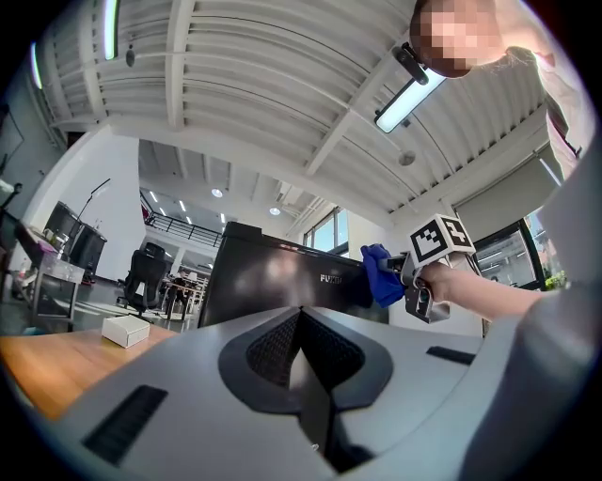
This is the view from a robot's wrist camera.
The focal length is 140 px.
Q: Measure the surface at x=261, y=268 to the surface at x=228, y=287, straight line.
A. 0.13 metres
B. 0.06 metres
A: B
Q: In three-dimensional space, how far apart are the surface at x=389, y=169 and the surface at x=301, y=206?
A. 8.17 metres
B. 13.82 metres
C. 4.83 metres
A: C
Q: Does the camera see the surface at x=198, y=193 from a shorter distance than the surface at x=255, y=122?
A. Yes
B. No
A: B
Q: How much is the distance from the surface at x=407, y=152 to the surface at x=198, y=193?
A. 4.41 metres
B. 6.59 metres
C. 9.87 metres
D. 2.94 metres
A: B
Q: From this vantage point, how far off is the surface at x=228, y=287?
A. 0.33 metres
B. 0.20 metres
A: B
Q: Give the depth of the surface at x=301, y=206 relative to the camera.
A. 13.59 metres
B. 3.05 metres
C. 1.45 metres
D. 6.44 metres
A: D
Q: Work out how far the surface at x=261, y=268 is from the camera's viewpoint.
A. 1.54 metres
B. 0.23 metres
C. 0.43 metres
D. 0.82 metres
A: B
